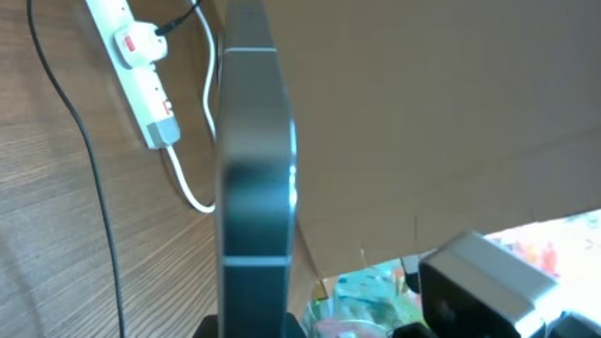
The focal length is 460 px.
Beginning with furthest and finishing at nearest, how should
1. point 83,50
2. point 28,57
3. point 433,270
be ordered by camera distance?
point 83,50
point 28,57
point 433,270

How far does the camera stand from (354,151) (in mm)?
940

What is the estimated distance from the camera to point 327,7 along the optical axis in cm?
88.5

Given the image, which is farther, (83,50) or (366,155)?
(366,155)

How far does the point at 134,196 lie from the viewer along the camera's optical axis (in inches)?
19.51

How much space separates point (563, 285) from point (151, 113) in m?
0.48

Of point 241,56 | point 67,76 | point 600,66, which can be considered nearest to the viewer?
point 241,56

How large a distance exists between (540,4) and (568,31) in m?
0.07

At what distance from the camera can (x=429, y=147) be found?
0.91 m

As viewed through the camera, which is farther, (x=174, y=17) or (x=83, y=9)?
(x=174, y=17)

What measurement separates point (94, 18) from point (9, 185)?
263mm

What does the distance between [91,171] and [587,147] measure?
83.9 cm

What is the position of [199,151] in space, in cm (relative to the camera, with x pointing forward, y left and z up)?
(67.0, 15.3, 2.6)

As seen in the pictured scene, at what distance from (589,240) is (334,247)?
163.1 cm

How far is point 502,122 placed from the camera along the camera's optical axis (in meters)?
0.88

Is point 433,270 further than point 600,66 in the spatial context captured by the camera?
No

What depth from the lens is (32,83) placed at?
1.328 ft

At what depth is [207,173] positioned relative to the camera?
2.205ft

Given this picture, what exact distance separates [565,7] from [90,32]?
76.8 cm

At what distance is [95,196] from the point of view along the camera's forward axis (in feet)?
1.44

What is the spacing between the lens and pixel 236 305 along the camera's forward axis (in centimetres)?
6.0

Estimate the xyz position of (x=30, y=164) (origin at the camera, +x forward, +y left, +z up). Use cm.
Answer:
(37.3, 23.7, 0.4)

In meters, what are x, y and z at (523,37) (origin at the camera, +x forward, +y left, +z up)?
(0.843, -0.387, 0.231)
